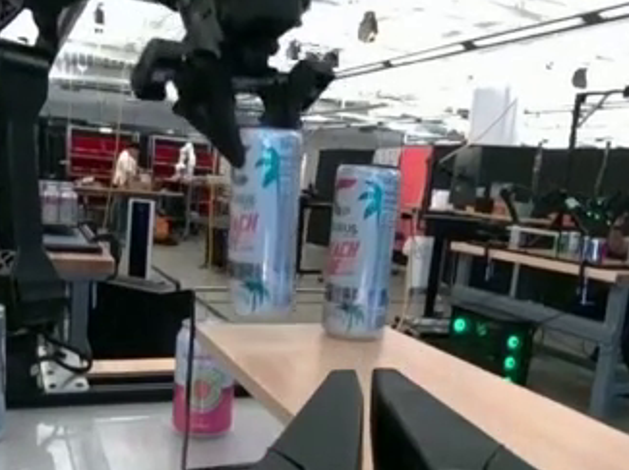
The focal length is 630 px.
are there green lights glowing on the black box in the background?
yes, the black box under the bench on the right has glowing green lights.
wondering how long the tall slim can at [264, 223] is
approx. 14.8 centimeters
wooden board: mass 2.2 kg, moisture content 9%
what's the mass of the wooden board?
the wooden board's mass is 2.2 kg.
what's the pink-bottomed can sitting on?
the shiny white surface
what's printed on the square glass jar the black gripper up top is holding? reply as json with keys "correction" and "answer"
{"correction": "it's a tall can, not a square glass jar", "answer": "palm trees and some lettering"}
